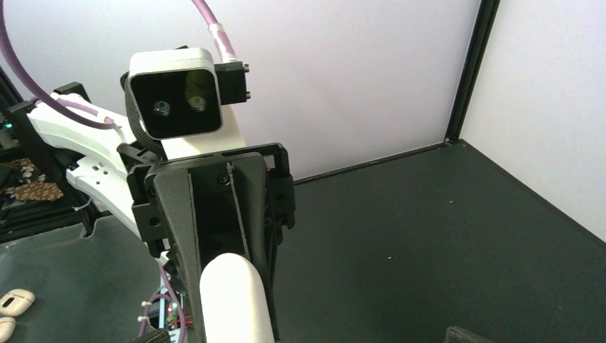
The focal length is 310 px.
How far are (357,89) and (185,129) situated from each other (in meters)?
0.660

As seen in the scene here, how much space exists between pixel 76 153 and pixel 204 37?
0.306 metres

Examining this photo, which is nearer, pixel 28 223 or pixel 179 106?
pixel 179 106

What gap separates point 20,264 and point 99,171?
0.413m

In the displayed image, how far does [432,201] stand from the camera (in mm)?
717

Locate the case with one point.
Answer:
[236, 300]

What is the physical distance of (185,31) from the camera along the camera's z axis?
0.567m

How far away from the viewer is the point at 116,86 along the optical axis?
58.8 centimetres

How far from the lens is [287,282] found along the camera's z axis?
1.894ft

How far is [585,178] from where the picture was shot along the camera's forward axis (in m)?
0.623

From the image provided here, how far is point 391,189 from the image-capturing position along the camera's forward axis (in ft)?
2.489

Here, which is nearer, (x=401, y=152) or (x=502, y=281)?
(x=502, y=281)

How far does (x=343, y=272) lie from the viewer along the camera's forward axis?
23.15 inches

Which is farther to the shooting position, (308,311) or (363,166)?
(363,166)

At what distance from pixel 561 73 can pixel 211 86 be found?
29.61 inches

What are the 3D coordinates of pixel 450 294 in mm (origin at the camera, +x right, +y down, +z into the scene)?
(265, 214, 539)

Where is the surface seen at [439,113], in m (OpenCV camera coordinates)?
(0.408, -0.170, 0.902)

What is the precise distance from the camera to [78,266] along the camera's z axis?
0.630m
